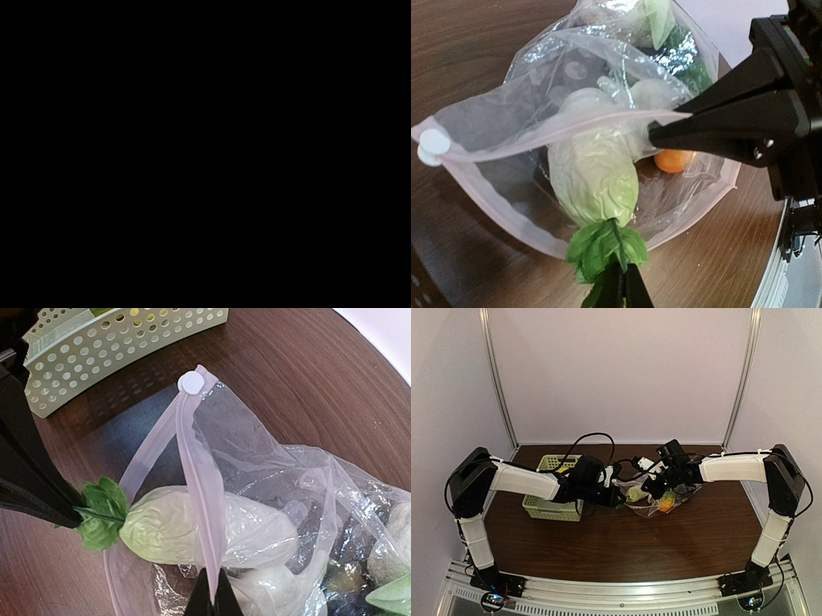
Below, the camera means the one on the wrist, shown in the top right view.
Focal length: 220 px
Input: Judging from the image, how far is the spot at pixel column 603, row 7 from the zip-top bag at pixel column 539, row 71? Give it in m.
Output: Best guess: 0.093 meters.
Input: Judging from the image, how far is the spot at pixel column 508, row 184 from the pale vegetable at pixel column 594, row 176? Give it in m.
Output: Best guess: 0.086 meters.
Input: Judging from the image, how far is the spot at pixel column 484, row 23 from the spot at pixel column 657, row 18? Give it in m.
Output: Best guess: 0.188 meters.
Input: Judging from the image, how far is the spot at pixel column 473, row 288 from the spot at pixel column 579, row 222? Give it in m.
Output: Best guess: 0.100 meters.
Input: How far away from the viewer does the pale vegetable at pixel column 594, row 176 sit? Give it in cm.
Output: 10.4 centimeters.
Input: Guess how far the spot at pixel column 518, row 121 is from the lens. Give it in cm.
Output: 16.0 centimeters from the camera.
